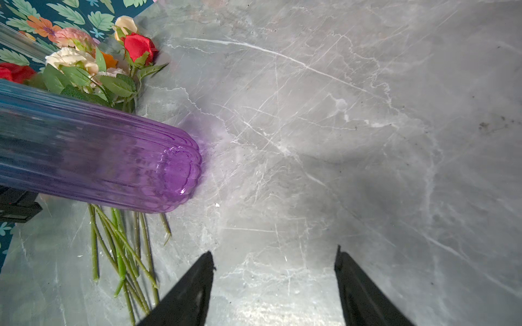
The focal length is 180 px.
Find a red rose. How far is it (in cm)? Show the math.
Location: (138, 44)
Edge pixels: (129, 54), (152, 41)
Span in the image = sqrt((152 - 129)^2 + (54 - 41)^2) = 26 px
Physical span: about 4.7 cm
Distance from the camera = focal length * physical span / span in the image = 180 * 4.7 / 26 = 32.5 cm
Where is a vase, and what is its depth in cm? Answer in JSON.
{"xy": [80, 151], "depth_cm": 14.7}
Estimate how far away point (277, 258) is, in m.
0.177
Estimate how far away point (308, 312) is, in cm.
15.6
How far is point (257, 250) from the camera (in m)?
0.187
